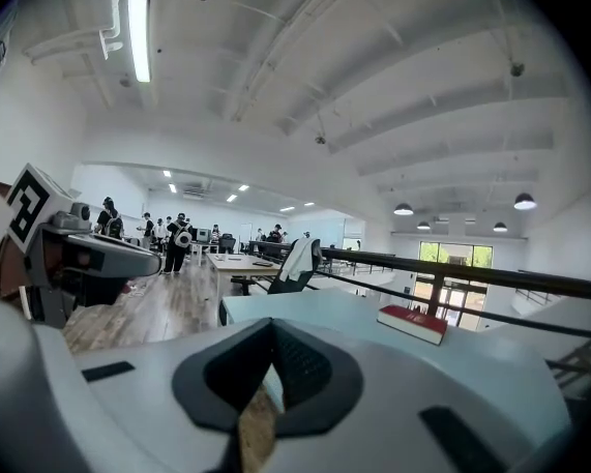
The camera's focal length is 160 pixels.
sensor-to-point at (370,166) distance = 4.68 m
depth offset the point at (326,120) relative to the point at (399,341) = 2.67 m
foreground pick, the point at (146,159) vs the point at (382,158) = The point at (146,159)
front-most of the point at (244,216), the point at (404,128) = The point at (404,128)
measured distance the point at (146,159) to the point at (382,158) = 5.83 m
